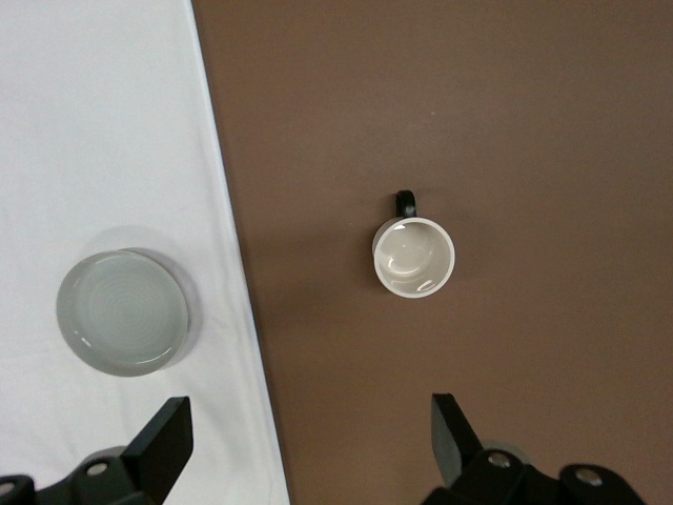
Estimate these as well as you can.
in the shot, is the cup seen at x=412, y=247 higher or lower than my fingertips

The cup seen at x=412, y=247 is higher in the shot.

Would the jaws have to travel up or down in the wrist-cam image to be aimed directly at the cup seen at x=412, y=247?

Shift up, then it points at the cup seen at x=412, y=247.

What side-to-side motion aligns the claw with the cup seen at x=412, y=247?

My estimate is 11.4 cm to the right.

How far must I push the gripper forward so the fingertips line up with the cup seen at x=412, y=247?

Looks like 39.3 cm.

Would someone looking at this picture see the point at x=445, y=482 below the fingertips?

Yes.

